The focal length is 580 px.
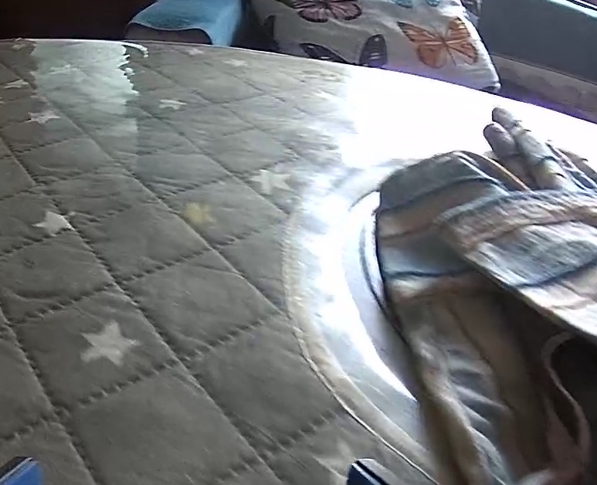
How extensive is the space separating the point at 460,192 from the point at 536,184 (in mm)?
81

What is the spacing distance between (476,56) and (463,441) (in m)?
1.507

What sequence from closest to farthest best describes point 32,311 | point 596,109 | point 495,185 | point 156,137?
point 32,311, point 495,185, point 156,137, point 596,109

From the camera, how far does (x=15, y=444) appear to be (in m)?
0.172

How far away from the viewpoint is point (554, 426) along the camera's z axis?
192 mm

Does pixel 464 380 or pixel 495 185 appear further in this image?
pixel 495 185

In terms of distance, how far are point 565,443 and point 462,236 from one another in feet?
0.381

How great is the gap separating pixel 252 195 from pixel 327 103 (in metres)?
0.178

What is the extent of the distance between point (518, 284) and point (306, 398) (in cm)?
10.6

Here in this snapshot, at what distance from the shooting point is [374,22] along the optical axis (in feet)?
4.756

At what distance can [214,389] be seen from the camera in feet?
0.684

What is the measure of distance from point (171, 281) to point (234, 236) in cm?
4.9

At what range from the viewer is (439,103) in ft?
1.731

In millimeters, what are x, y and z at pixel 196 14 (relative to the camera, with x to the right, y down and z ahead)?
(-216, -539, 1256)

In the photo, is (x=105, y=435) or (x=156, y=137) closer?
(x=105, y=435)

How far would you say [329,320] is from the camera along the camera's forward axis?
25.0 centimetres

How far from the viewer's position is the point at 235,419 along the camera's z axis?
0.198 meters

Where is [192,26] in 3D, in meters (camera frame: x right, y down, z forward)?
(-0.212, -0.478, 1.182)

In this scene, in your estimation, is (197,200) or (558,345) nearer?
(558,345)

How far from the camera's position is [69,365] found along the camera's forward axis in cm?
20.6

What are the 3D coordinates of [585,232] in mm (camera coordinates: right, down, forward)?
(150, -10, 273)

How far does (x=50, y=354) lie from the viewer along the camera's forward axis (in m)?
0.209

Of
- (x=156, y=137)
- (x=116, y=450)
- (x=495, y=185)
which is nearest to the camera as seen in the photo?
(x=116, y=450)
